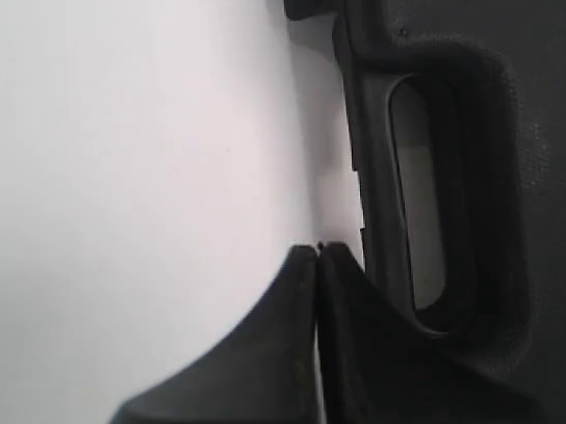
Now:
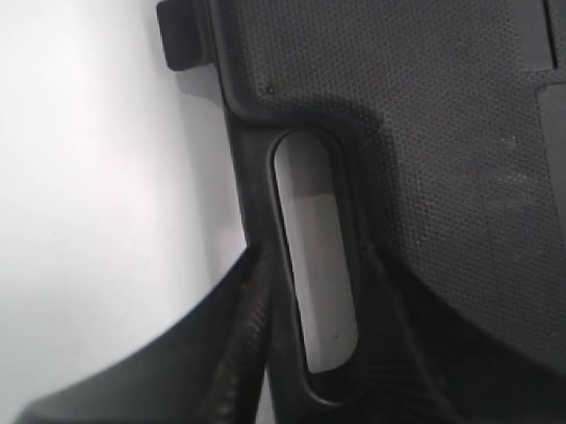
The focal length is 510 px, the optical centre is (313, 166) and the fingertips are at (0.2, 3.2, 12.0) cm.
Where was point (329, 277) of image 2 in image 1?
[419, 226]
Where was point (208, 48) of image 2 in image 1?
out of view
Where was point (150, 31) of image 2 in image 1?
out of view
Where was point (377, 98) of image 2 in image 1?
[502, 44]
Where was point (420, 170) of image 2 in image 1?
[539, 115]
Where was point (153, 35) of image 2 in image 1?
out of view
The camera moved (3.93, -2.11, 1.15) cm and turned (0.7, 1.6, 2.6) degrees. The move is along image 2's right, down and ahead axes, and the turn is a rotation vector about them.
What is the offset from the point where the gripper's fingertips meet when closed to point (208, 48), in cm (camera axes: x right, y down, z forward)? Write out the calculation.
Match in image 1: out of view, so can't triangulate
Depth by eye ≈ 18.4 cm
Right of the camera = (x − centre x) × depth / focal length = (208 − 313) × 18.4 / 510 = -3.8 cm
Down from the camera = (y − centre y) × depth / focal length = (48 − 166) × 18.4 / 510 = -4.3 cm
From the fingertips = (right, down, depth) − fingertips = (-3.8, -4.3, 18.4) − (0.2, 3.2, 12.0) = (-4.0, -7.5, 6.4) cm
Between the fingers? no
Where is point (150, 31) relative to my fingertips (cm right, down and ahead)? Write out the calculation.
Match in image 1: out of view, so can't triangulate
Depth by eye ≈ 22.5 cm
Right of the camera = (x − centre x) × depth / focal length = (150 − 313) × 22.5 / 510 = -7.2 cm
Down from the camera = (y − centre y) × depth / focal length = (31 − 166) × 22.5 / 510 = -6.0 cm
From the fingertips = (right, down, depth) − fingertips = (-7.2, -6.0, 22.5) − (0.2, 3.2, 12.0) = (-7.4, -9.2, 10.5) cm
Between the fingers? no
